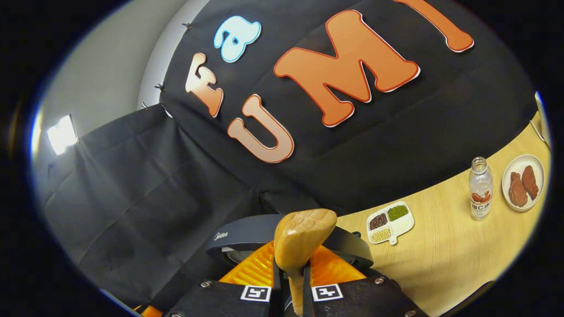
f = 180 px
| the wooden spoon at pixel (301,244) range from camera (inches) | 3.4 |
| viewer distance to the spot at pixel (359,153) (inches) | 21.8 |
| larger camera distance the spot at pixel (338,36) or the spot at pixel (391,273) | spot at pixel (338,36) |
| depth of the spot at pixel (271,211) (inches) | 41.8 |
